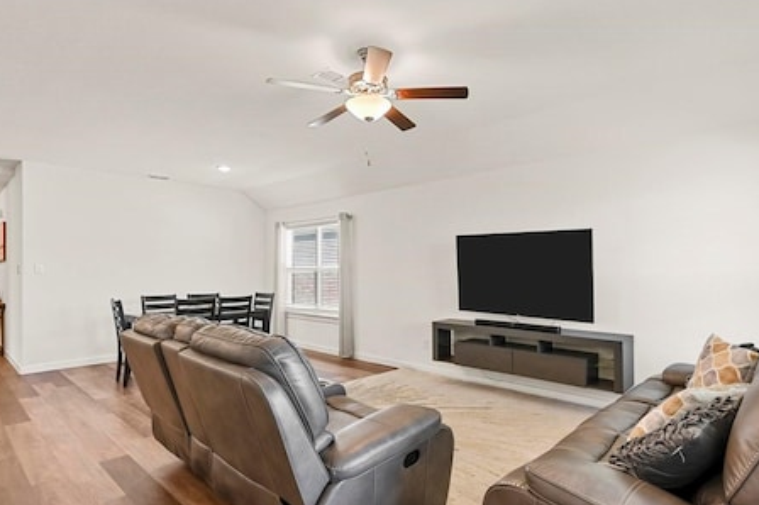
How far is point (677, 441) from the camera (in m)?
1.32
